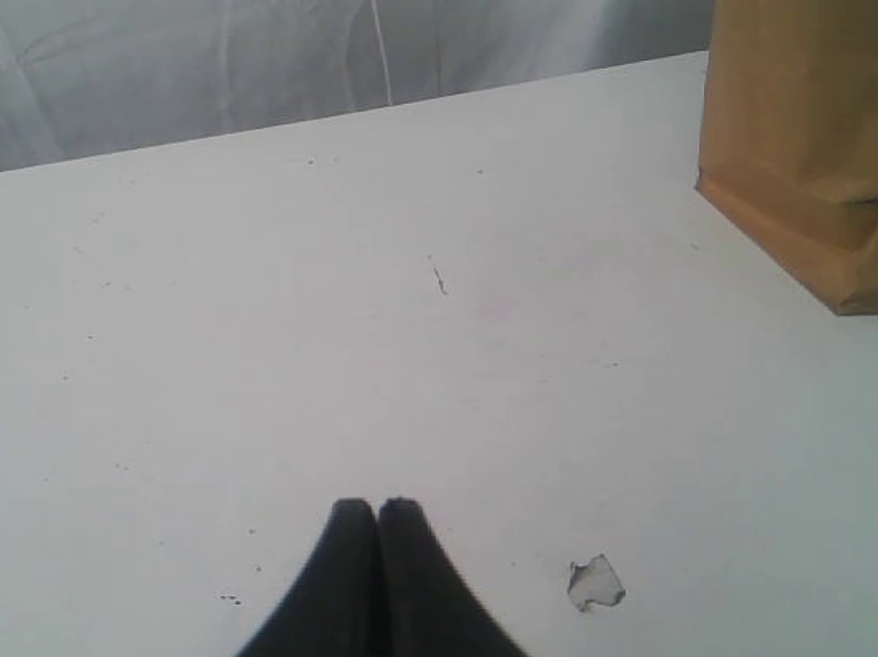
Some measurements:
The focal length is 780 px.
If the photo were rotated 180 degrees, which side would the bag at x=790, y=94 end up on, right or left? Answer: Left.
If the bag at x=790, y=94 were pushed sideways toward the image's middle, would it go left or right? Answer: Left.
